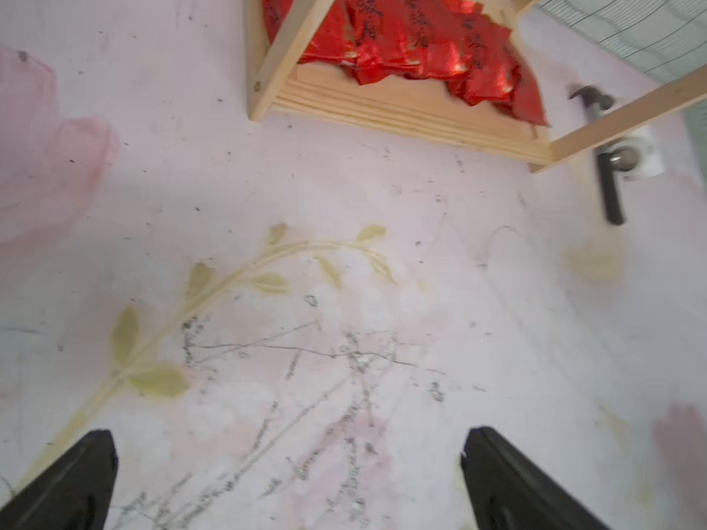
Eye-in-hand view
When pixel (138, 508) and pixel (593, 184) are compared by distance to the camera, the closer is pixel (138, 508).
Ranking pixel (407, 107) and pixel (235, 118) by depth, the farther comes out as pixel (407, 107).
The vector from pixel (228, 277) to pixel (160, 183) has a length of 6.4 centimetres.
